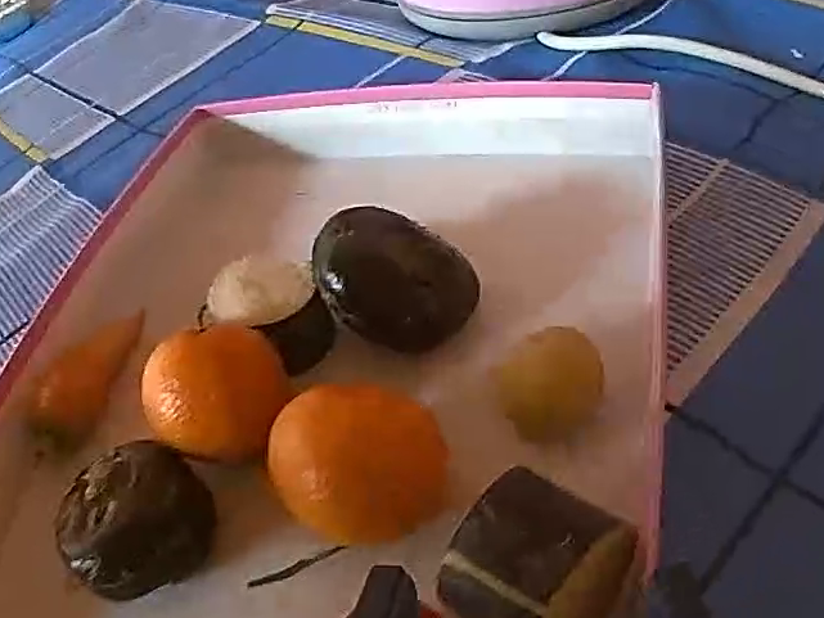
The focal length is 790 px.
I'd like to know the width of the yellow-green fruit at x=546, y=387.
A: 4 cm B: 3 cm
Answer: B
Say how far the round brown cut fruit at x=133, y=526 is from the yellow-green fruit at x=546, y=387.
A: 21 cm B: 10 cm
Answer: B
